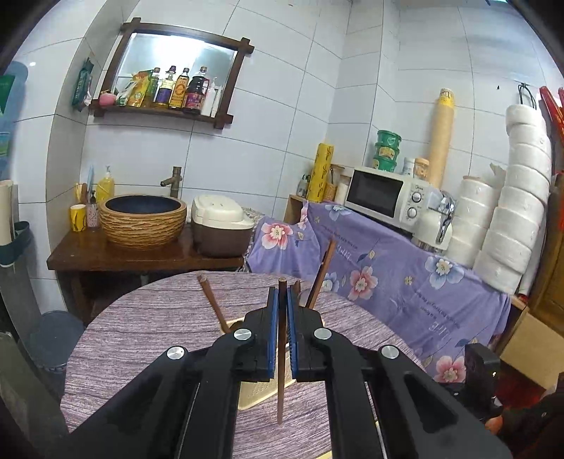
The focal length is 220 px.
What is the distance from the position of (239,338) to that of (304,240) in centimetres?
91.8

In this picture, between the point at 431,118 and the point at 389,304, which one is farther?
the point at 431,118

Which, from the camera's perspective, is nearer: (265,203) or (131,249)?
(131,249)

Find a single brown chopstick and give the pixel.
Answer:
[281, 353]

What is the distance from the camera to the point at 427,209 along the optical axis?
74.1cm

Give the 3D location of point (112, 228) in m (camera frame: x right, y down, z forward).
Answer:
(-0.581, -0.028, 0.569)

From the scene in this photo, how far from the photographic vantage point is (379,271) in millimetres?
837

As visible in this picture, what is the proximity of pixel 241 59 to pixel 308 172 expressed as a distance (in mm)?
869

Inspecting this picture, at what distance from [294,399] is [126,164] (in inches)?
44.74

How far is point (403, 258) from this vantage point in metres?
0.77

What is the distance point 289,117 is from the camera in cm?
120.1

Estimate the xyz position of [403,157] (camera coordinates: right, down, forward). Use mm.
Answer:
(775, -507, 1161)

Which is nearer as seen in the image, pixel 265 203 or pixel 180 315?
pixel 180 315

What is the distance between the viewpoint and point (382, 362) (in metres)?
0.06

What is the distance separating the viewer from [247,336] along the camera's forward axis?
0.255 feet

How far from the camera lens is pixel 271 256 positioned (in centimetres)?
86.5

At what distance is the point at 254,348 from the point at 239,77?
1.29 metres

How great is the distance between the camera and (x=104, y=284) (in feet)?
2.23
